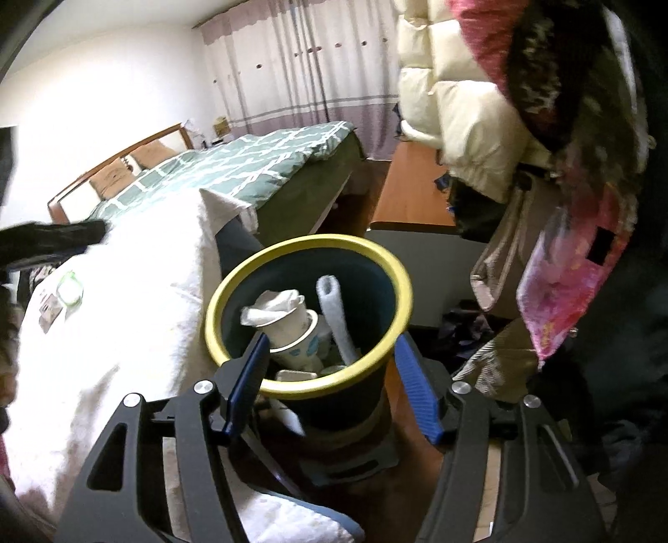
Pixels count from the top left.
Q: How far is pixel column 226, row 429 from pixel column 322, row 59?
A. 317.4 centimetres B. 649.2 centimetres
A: A.
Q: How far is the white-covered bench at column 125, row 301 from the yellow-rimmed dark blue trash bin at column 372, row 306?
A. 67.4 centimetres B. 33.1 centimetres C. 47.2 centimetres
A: B.
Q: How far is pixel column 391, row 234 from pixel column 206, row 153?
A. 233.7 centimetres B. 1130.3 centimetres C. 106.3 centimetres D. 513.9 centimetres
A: A.
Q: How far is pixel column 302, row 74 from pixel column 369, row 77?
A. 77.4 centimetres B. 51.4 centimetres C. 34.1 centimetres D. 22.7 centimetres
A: A.
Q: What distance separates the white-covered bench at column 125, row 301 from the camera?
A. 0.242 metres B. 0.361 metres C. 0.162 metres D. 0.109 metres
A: A.
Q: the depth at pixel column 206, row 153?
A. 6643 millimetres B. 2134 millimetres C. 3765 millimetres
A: B.
